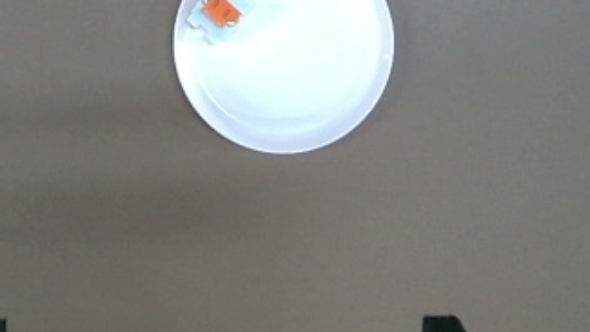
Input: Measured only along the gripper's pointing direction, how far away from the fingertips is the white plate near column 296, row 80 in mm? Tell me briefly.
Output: 446 mm forward.
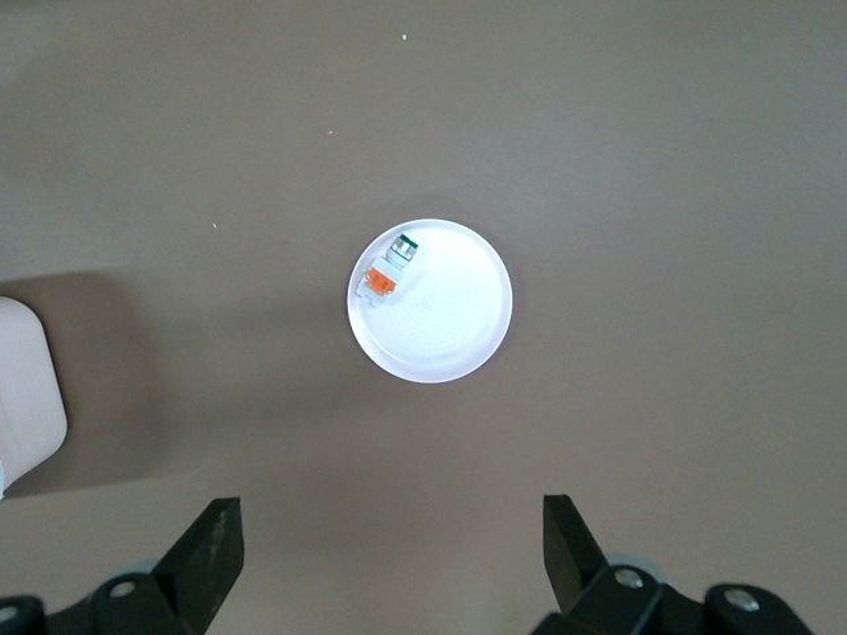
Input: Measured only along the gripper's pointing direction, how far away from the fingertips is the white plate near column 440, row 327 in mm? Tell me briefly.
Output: 432 mm forward.
